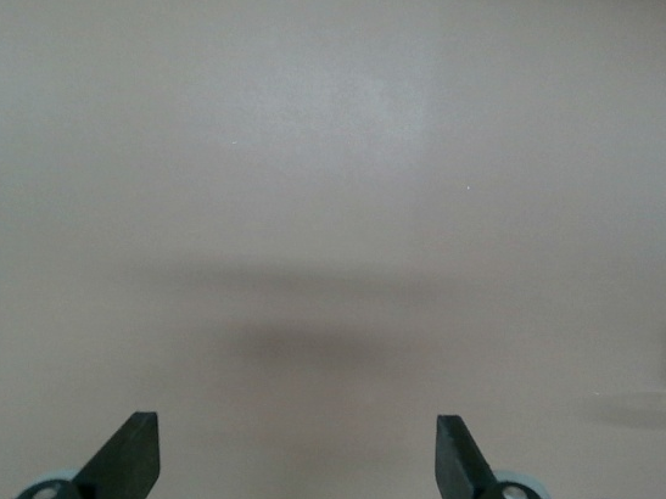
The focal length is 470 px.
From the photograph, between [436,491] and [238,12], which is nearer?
[238,12]

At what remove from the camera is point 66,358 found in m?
0.574

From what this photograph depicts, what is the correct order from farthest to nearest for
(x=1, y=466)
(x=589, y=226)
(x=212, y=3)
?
(x=1, y=466) → (x=589, y=226) → (x=212, y=3)

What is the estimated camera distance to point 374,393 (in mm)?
588

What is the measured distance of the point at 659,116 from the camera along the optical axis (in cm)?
53.6

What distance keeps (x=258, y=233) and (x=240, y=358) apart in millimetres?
157

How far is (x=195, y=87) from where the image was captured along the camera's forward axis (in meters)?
0.523

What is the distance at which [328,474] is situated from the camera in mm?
606

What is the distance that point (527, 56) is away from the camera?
0.523m

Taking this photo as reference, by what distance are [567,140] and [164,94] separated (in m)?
0.461

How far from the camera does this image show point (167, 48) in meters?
0.516

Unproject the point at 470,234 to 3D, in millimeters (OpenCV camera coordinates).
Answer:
(162, -18, 556)

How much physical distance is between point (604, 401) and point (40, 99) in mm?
766

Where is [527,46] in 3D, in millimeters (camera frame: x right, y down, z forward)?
(216, -226, 521)

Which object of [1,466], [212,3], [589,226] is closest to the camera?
[212,3]

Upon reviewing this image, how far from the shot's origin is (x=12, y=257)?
0.552 meters

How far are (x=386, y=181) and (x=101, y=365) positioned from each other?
0.412 m

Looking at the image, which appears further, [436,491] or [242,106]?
[436,491]

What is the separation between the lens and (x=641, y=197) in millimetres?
552

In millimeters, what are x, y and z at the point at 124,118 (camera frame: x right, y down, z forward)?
(-235, -148, 527)

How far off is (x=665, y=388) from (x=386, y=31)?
1.821ft

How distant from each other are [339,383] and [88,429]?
32.3 cm
